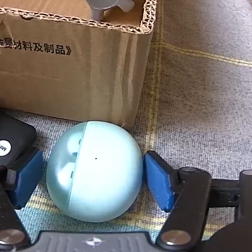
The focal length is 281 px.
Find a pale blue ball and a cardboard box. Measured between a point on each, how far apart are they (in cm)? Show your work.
Pale blue ball: at (96, 171), depth: about 12.1 cm
Cardboard box: at (13, 58), depth: about 14.4 cm
Difference across the image: about 6.9 cm
Depth difference = 14.4 - 12.1 = 2.3 cm
Total distance = sqrt(difference across the image^2 + depth difference^2) = sqrt(6.9^2 + 2.3^2) = 7.3 cm
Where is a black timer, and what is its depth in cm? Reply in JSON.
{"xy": [1, 137], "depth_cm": 16.2}
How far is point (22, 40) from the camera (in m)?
0.13
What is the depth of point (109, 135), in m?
0.13
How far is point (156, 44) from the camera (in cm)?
24.2
